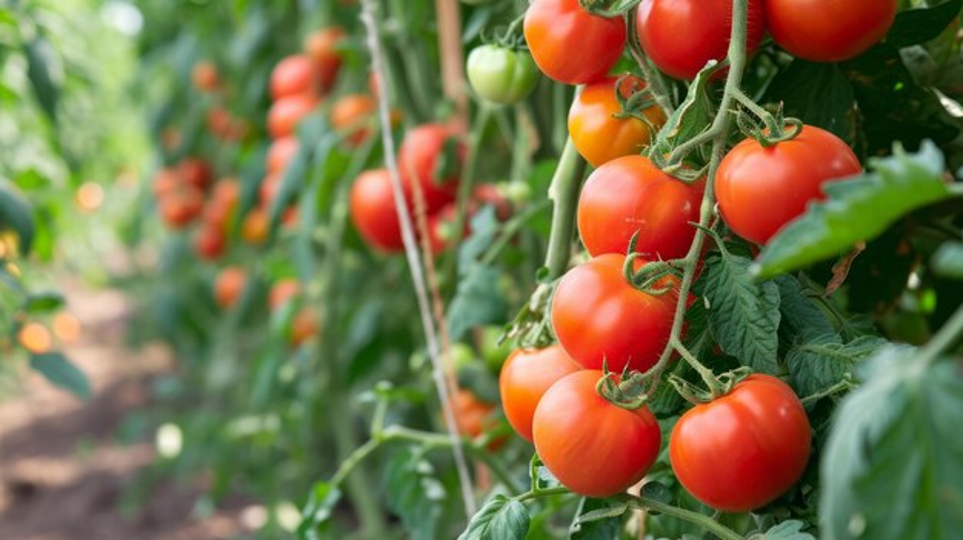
How wide is the unripe green tomato at pixel (502, 74) from the gripper's point of view (inches)? A rough figure will do. 2 inches
Estimate, in the real 3D scene, the distance from the tomato at pixel (779, 180) to the unripe green tomato at pixel (502, 74). I need it in inches. A rough figure will do. 12 inches
Estimate, in the real 3D scene, the distance from the tomato leaf at pixel (857, 210) to the green stem at pixel (563, 210). I need it in inches. A rough figure will do. 13 inches
I want to know how far the green stem at pixel (563, 210) is from the camera. I need it in inches. A rough figure will do. 39 inches
What depth would a depth sensor at the camera report for the tomato at pixel (779, 180) (inches)? A rough figure will do. 31 inches
Compare the depth of the unripe green tomato at pixel (502, 74) and the tomato leaf at pixel (857, 210); which is closer to the camera? the tomato leaf
Before I go further, how long is the tomato at pixel (779, 180) (inches)? A rough figure will do. 3 inches
